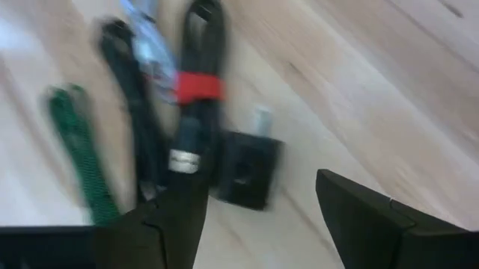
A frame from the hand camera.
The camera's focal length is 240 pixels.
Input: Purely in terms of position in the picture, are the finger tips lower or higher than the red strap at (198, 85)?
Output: Lower.
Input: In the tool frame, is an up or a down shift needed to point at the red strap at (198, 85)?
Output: Up.
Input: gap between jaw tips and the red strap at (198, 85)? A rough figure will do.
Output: Approximately 0.07 meters.
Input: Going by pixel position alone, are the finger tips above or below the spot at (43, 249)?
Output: Above.
